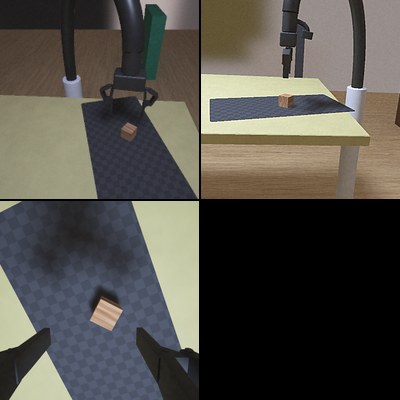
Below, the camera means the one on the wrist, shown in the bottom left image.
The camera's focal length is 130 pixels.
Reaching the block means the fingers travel 1.5 centimeters to the right, 0.7 centimeters up and 6.4 centimeters forward.
